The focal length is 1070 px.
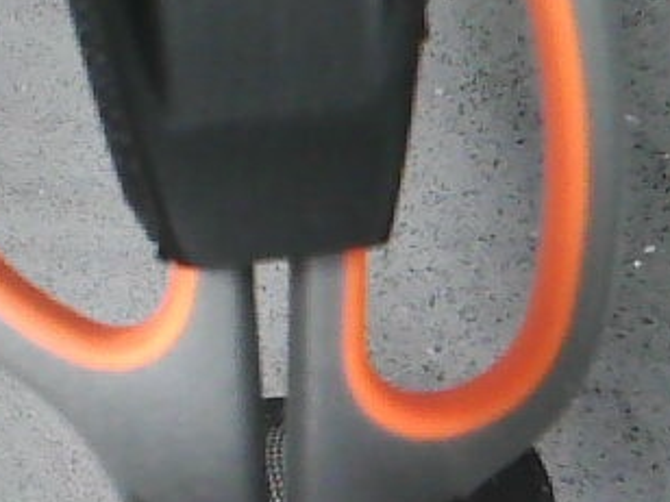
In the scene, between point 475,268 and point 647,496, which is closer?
point 647,496

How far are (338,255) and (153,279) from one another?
1.268 feet

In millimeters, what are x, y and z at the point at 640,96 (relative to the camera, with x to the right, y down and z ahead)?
(97, -49, 351)

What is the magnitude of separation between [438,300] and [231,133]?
0.31 metres

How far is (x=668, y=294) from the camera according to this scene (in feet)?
1.12

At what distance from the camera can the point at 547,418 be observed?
0.11 m

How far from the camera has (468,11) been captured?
0.39 meters

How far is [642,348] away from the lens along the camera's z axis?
34.4 cm

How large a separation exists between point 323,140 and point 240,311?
0.089 ft

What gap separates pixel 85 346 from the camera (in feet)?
0.35

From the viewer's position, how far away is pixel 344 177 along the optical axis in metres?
0.08

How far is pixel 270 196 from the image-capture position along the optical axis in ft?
0.27

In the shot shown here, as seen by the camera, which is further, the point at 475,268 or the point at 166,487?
the point at 475,268

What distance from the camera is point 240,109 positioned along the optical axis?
8.0cm

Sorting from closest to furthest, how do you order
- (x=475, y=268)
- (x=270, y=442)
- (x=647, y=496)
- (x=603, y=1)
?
(x=603, y=1), (x=270, y=442), (x=647, y=496), (x=475, y=268)

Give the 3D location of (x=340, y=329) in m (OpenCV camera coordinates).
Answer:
(0.001, 0.008, 0.104)

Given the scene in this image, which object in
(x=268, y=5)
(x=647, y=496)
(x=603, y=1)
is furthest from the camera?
(x=647, y=496)

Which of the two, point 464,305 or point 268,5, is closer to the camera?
point 268,5

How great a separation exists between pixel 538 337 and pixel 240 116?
1.79 inches

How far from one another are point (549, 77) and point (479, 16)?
0.29 metres

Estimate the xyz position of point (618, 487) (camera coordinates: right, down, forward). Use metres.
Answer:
(0.090, 0.076, 0.346)

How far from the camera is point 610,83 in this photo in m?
0.10
